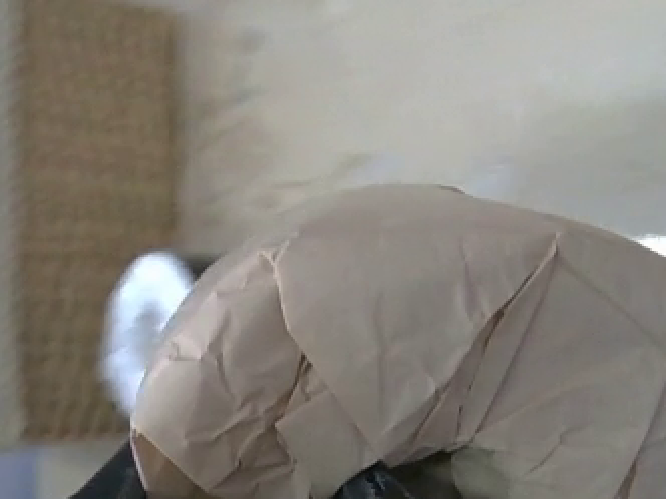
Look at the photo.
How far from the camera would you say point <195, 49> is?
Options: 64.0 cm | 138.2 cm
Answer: 64.0 cm
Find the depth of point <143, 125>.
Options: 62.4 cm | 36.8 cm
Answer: 62.4 cm
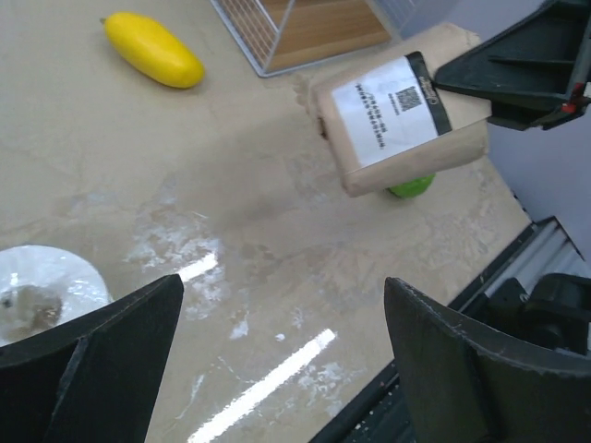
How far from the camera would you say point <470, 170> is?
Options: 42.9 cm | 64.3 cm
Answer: 64.3 cm
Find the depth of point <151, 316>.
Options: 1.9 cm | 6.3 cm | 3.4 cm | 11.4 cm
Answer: 11.4 cm
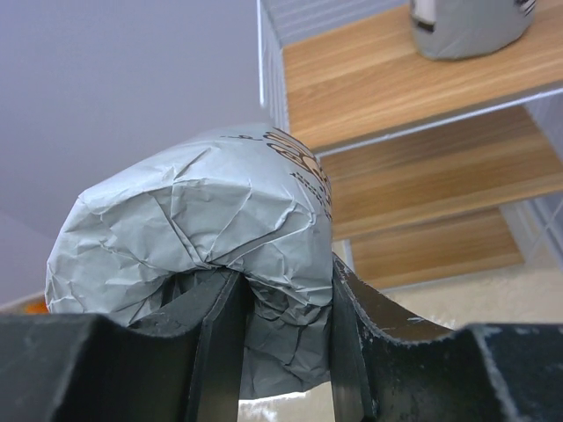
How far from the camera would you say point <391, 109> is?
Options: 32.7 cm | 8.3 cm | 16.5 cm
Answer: 32.7 cm
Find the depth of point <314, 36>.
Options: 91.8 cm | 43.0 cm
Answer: 43.0 cm
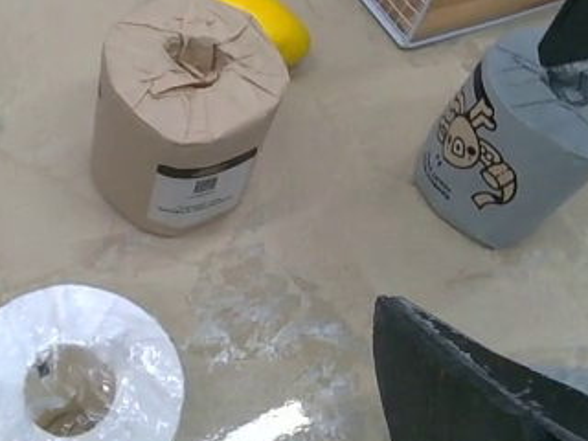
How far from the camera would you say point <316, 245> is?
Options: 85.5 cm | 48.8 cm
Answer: 48.8 cm
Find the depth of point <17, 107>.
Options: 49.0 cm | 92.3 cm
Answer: 49.0 cm
